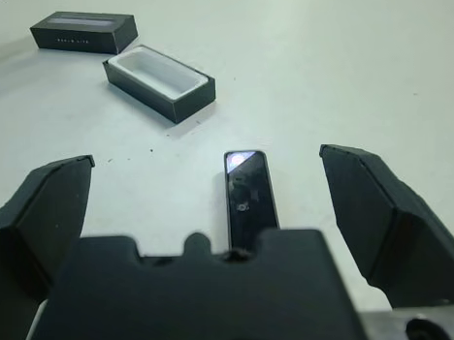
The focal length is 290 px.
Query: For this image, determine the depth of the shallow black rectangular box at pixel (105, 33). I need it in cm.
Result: 31.4 cm or so.
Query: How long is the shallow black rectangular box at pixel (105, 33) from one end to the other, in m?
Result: 0.124 m, roughly.
